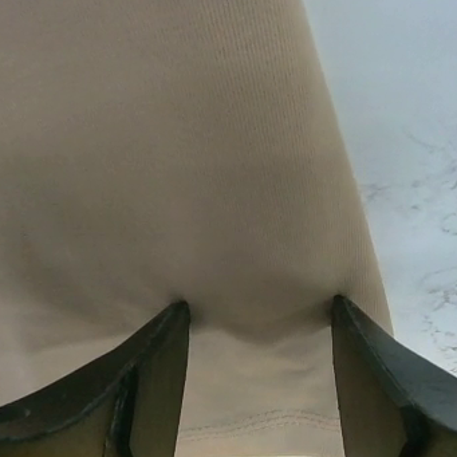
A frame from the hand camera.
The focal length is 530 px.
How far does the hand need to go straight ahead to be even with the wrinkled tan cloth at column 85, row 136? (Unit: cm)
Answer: 0.9 centimetres.
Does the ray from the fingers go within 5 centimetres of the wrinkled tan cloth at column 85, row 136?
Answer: No.
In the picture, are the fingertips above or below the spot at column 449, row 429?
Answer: Above.
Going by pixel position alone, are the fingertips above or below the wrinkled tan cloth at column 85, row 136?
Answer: Below.
